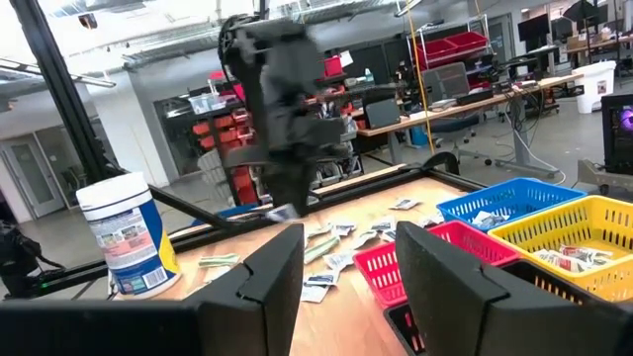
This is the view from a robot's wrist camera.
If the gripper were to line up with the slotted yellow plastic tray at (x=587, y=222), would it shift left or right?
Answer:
right
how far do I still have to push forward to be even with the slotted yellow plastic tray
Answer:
252 mm
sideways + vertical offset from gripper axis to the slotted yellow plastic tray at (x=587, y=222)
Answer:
right by 322 mm, down by 131 mm
